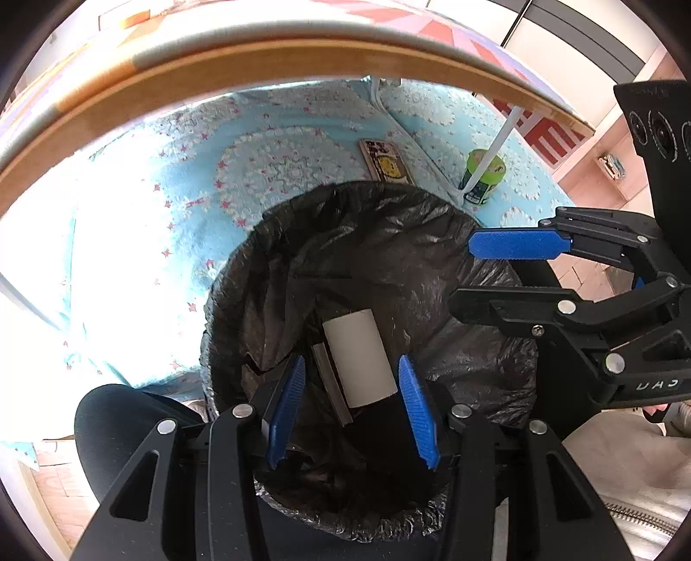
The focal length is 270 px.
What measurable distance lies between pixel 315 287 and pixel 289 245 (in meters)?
0.10

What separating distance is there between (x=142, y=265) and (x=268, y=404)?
303 millimetres

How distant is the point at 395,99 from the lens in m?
0.52

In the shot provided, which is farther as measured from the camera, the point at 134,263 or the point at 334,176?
the point at 334,176

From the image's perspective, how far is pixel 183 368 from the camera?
0.25 meters

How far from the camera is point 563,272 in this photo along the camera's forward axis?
114.4 cm

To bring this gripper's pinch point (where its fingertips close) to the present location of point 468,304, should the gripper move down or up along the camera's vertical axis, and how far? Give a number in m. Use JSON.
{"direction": "up", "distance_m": 0.031}

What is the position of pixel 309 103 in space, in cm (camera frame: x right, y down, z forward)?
(-8.4, -36.9, 40.8)

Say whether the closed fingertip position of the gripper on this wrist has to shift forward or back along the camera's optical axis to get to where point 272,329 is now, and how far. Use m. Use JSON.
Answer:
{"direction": "forward", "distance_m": 0.065}

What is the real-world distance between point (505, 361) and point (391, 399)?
0.442 feet

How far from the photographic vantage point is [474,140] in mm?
533

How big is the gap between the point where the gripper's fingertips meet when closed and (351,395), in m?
0.15

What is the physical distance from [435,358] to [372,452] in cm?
11.4

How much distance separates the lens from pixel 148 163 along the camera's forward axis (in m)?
0.29

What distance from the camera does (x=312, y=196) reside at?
149mm

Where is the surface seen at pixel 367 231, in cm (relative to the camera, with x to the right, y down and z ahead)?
(1.2, -4.9, 19.9)

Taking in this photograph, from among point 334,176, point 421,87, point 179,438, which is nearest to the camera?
point 179,438

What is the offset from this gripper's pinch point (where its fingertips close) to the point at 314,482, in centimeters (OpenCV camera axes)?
(-2.5, 9.0, 1.3)

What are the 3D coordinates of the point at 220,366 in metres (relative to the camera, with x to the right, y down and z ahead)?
(-0.065, 0.035, 0.117)

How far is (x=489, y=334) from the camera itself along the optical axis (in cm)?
20.5

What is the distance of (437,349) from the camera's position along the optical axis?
0.25 m

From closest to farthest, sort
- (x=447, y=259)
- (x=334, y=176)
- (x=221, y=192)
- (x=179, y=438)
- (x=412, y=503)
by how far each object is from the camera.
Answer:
(x=179, y=438)
(x=412, y=503)
(x=447, y=259)
(x=221, y=192)
(x=334, y=176)

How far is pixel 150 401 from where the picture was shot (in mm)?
207

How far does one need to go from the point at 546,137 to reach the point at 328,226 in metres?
0.40

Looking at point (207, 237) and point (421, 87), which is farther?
point (421, 87)

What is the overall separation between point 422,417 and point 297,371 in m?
0.05

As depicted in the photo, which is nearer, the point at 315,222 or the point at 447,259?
the point at 315,222
